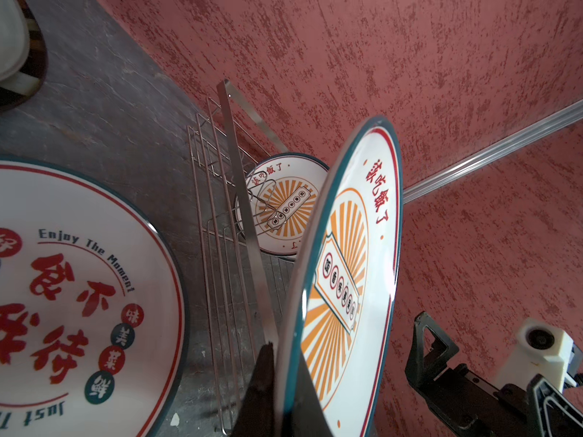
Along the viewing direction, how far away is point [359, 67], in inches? Approx. 20.4 in
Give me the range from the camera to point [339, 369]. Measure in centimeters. Approx. 17.2 cm
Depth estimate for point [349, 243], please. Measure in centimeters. Approx. 16.4 cm
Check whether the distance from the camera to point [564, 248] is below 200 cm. Yes
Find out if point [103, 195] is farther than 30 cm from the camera No
